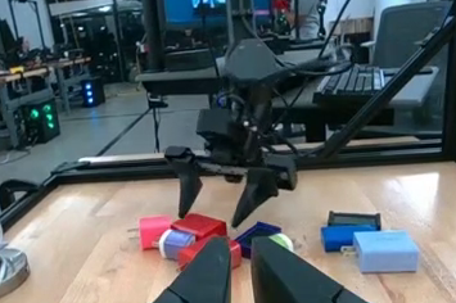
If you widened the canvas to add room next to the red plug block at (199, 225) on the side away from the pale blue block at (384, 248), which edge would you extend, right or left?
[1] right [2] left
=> [2]
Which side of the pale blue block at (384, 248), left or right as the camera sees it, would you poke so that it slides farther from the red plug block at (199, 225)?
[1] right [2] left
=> [2]
